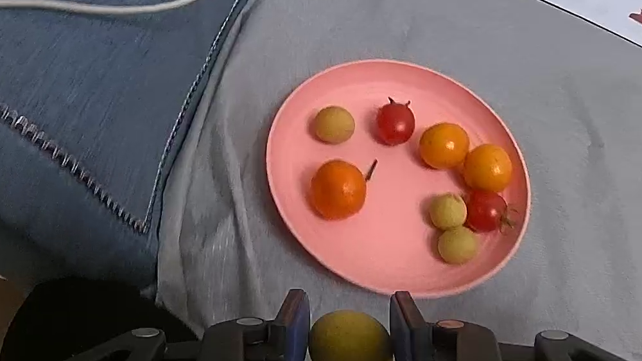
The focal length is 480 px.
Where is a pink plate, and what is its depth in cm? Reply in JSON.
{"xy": [384, 248], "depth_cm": 32.6}
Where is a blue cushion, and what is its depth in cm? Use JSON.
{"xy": [38, 132], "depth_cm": 17.9}
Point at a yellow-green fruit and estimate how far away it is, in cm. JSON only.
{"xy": [348, 346], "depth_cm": 13.1}
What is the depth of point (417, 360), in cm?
9.9
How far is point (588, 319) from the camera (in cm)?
33.1
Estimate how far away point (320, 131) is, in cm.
34.8
